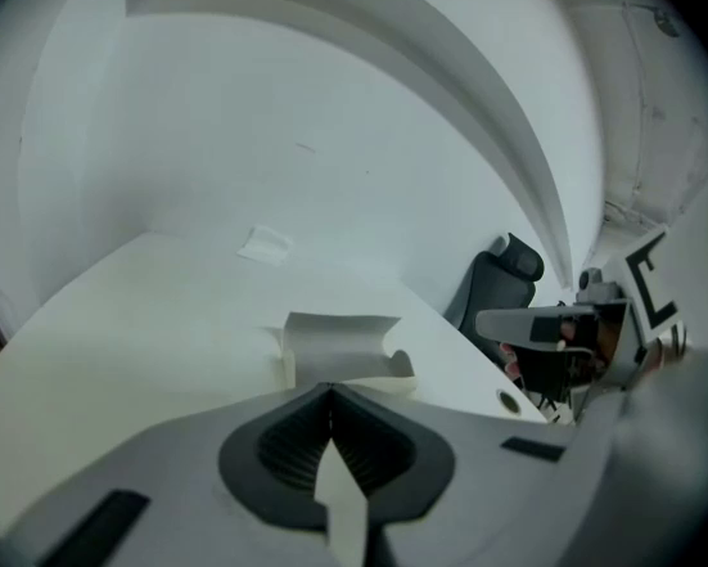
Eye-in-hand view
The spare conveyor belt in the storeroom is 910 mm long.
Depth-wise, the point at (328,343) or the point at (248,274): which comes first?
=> Between the point at (328,343) and the point at (248,274), the lens is nearest to the point at (328,343).
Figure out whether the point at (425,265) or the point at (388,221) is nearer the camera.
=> Looking at the point at (388,221) and the point at (425,265), what sits nearer the lens is the point at (388,221).
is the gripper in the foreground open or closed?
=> The gripper looks closed, with its dark tips meeting.
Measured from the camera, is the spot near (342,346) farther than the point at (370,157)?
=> no
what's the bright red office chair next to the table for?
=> The chair is black, not red.
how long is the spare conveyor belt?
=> The spare conveyor belt is 910 mm long.
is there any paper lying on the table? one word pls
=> Yes
